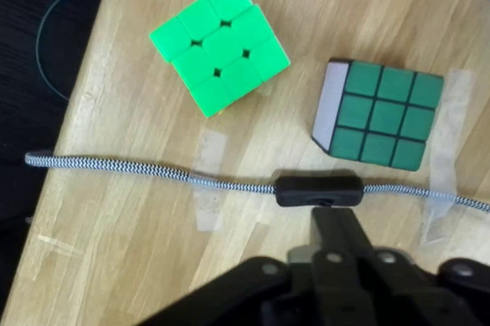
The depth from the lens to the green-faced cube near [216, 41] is 243 mm.
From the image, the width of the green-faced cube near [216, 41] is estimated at 55 mm.
